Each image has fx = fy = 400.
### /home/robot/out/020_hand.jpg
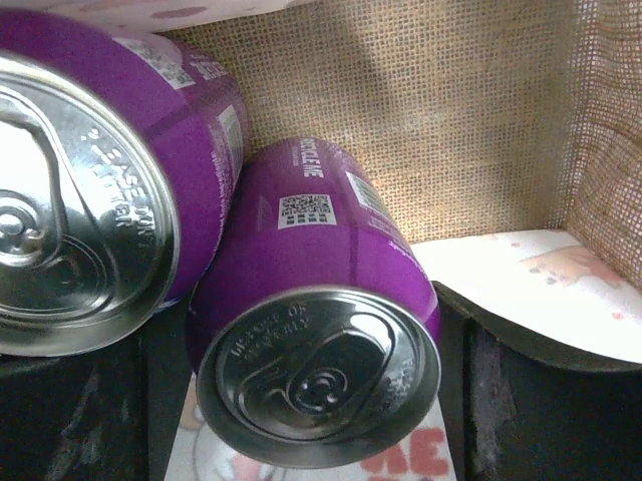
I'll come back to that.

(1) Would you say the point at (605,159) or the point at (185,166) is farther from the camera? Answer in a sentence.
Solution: I'd go with the point at (605,159).
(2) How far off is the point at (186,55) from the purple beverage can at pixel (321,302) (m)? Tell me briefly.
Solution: 0.090 m
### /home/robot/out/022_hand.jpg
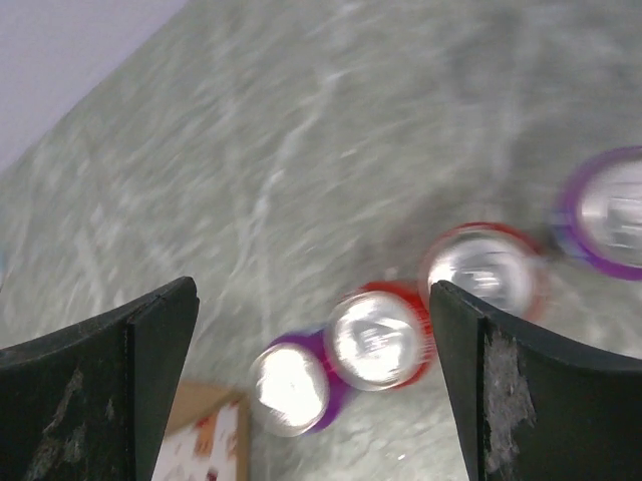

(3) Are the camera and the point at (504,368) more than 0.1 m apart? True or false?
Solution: False
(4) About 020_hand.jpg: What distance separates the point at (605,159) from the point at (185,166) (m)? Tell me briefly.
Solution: About 0.160 m.
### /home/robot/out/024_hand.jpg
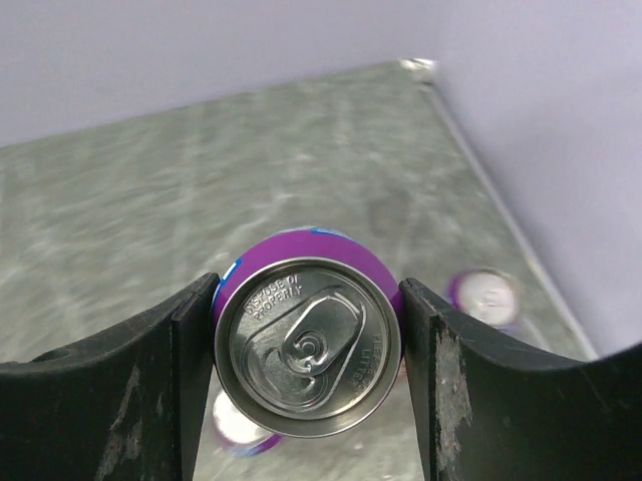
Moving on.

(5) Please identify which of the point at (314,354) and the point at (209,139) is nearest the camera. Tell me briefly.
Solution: The point at (314,354), I think.
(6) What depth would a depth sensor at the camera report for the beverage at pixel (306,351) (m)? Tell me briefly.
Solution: Somewhere near 0.115 m.
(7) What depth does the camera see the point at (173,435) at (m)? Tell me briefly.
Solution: Depth: 0.098 m.
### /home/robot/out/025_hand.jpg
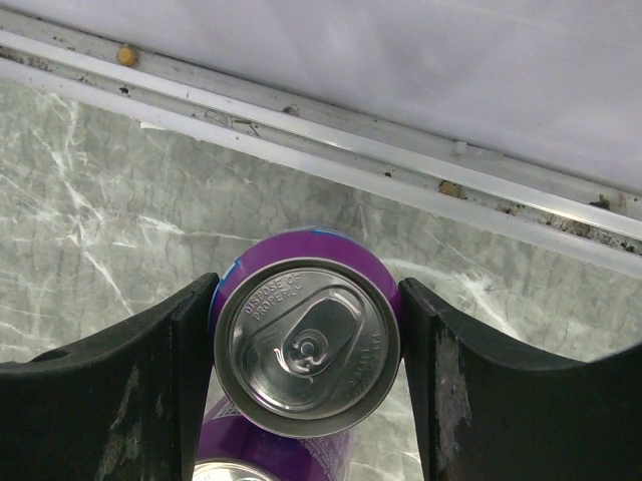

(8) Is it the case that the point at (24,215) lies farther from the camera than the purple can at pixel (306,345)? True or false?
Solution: True
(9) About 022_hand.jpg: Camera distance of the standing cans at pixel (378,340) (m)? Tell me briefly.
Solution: Depth: 0.220 m.
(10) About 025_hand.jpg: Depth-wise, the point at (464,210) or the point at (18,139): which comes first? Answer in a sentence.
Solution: That would be the point at (464,210).
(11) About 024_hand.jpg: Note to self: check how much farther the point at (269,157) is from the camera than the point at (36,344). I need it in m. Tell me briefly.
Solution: Just about 0.118 m.
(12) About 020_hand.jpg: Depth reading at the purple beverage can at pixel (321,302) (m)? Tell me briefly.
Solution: Somewhere near 0.076 m.
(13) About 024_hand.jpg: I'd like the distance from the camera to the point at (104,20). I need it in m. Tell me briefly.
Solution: Looks like 0.435 m.
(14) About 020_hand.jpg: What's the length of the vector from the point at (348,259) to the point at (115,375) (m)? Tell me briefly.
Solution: roughly 0.058 m
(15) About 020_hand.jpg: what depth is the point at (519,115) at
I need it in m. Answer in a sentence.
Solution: It's 0.175 m away.
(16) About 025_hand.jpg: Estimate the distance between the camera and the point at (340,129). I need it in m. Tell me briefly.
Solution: Around 0.249 m.
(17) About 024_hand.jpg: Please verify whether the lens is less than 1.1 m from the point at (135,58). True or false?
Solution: True
